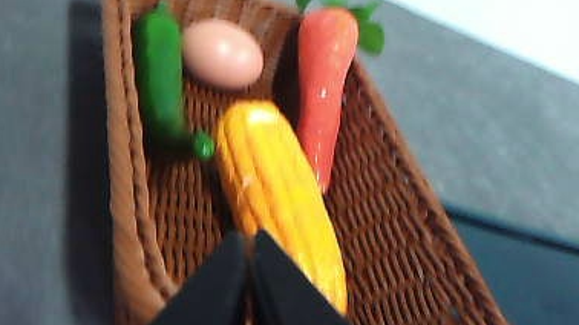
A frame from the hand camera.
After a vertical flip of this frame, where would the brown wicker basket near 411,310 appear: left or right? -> Right
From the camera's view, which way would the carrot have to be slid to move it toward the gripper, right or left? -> Left
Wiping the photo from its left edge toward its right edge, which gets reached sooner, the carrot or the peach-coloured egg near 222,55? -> The peach-coloured egg
